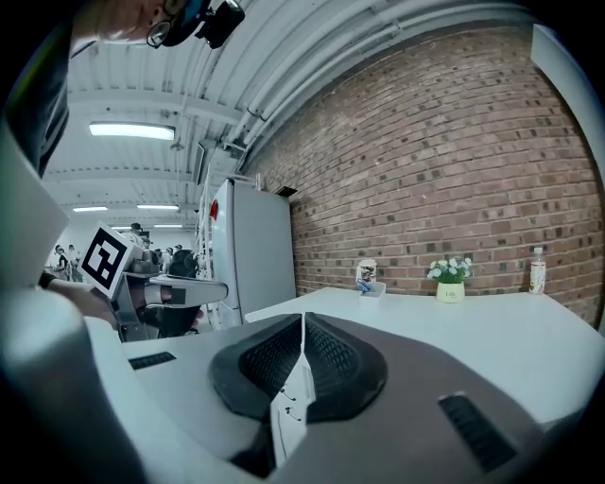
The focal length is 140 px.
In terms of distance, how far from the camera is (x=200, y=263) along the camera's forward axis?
3.927ft

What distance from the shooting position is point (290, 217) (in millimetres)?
1287

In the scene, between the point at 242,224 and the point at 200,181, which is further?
the point at 200,181

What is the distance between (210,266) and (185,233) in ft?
12.70

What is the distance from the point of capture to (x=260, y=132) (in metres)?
1.43

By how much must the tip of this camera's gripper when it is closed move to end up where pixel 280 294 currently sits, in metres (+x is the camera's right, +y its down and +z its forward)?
(-0.174, 0.355, 0.932)

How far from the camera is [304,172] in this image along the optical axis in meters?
1.15

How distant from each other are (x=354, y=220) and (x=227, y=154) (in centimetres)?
210.1

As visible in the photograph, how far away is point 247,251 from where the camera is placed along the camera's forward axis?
893 millimetres

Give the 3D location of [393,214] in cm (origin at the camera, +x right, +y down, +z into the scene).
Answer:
(47.1, -14.1, 67.3)

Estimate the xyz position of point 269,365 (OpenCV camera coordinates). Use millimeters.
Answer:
(-19, 71, 65)

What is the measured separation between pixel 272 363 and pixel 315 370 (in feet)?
0.12

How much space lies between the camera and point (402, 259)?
2.115ft

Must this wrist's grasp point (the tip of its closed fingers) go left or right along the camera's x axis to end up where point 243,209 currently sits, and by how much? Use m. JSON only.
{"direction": "left", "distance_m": 0.399}

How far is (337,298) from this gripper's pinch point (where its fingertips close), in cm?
69.1

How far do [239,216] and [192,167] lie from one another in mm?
2665

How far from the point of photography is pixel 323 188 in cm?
100.9

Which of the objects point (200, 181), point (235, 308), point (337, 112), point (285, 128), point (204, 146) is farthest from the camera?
point (200, 181)

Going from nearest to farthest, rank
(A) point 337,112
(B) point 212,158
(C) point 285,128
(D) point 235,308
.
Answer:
(D) point 235,308, (A) point 337,112, (C) point 285,128, (B) point 212,158

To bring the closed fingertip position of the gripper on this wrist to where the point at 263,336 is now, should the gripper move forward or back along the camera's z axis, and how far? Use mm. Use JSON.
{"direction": "back", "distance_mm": 38}

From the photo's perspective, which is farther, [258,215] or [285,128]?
[285,128]

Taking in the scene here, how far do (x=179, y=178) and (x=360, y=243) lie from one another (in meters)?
3.50

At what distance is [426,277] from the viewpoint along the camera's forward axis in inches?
21.72

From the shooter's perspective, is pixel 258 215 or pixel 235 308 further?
pixel 258 215

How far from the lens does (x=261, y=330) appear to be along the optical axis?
0.07 metres

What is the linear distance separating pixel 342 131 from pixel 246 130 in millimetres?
1395

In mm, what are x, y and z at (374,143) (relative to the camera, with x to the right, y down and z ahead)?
(427, -592, 713)
